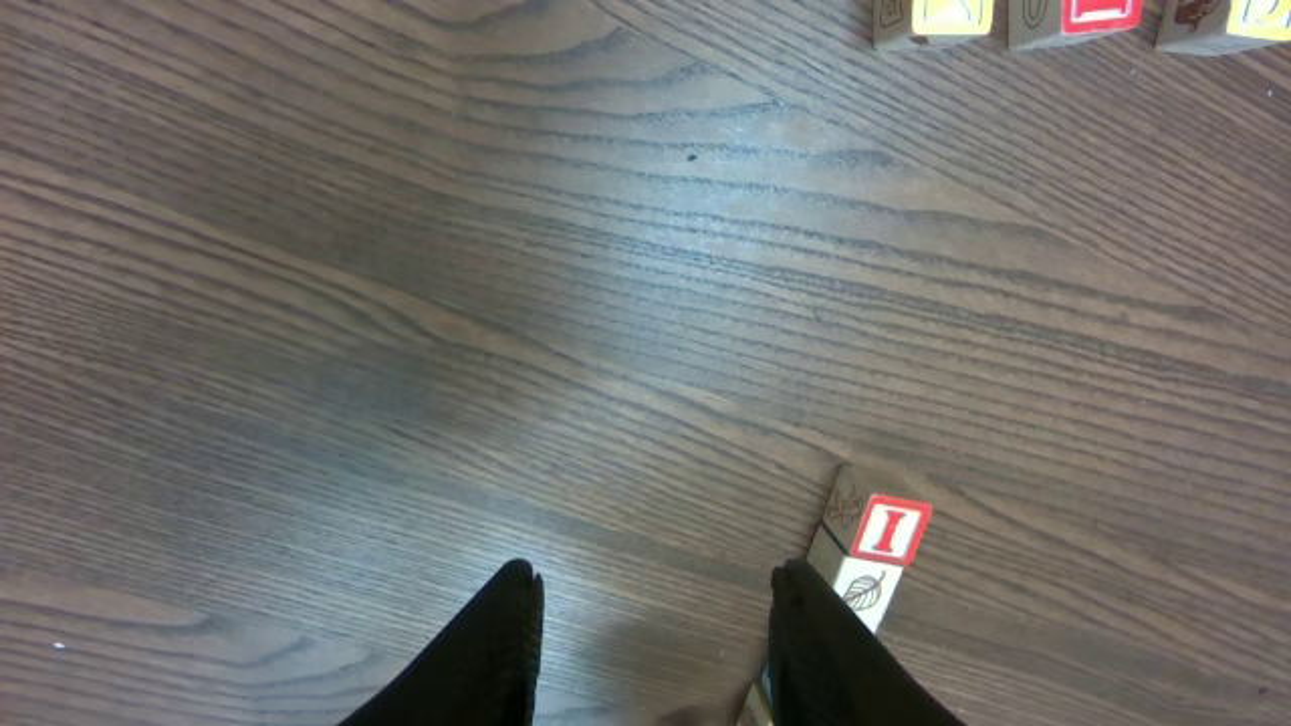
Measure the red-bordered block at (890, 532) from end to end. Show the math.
Real span ≈ 2.9 cm
Endpoints: (880, 561), (903, 499)
Span in the image = √((903 − 880)² + (561 − 499)²) = 66 px
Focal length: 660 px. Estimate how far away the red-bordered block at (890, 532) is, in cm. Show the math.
Depth = focal length × real span / span in the image = 660 × 2.9 / 66 = 29.0 cm
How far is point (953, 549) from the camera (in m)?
0.320
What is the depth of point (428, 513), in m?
0.279
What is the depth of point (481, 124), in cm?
24.1
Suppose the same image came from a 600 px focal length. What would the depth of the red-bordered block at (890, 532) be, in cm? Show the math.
Depth = focal length × real span / span in the image = 600 × 2.9 / 66 = 26.4 cm
